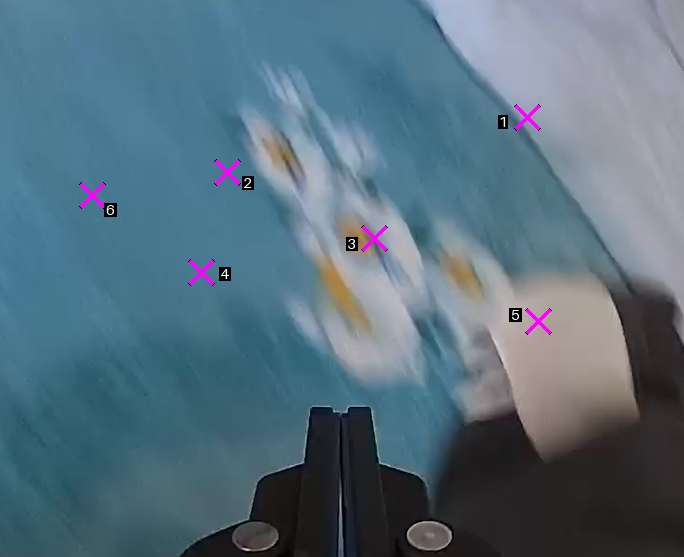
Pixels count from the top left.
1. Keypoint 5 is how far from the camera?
0.343 m.
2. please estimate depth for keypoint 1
0.451 m.
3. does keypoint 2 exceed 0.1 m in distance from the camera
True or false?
True.
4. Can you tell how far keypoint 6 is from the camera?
0.253 m.
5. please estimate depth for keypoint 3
0.336 m.
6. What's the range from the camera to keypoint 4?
0.270 m.
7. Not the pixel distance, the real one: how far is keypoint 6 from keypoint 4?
0.065 m.
